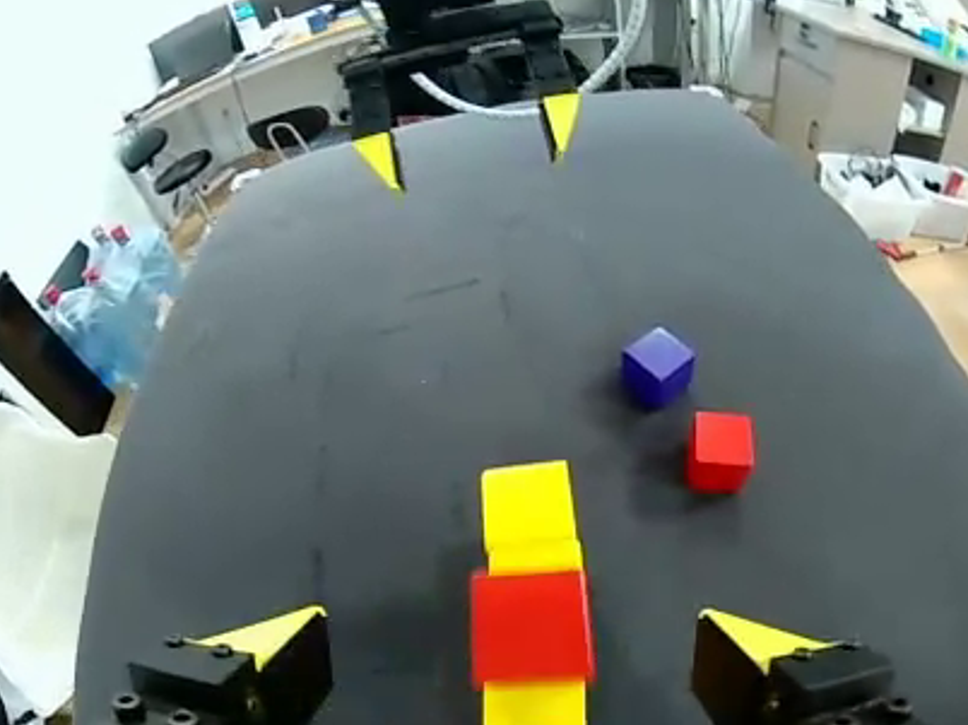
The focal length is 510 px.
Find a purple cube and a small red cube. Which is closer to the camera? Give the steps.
Purple cube: at (656, 362), depth ≈ 27.2 cm
Small red cube: at (723, 434), depth ≈ 24.3 cm
Depths: 24.3 < 27.2
Closer: small red cube
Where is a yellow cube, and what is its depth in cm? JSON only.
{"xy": [516, 709], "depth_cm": 13.5}
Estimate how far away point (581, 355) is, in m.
0.323
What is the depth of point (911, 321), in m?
0.301
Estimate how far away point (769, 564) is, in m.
0.231
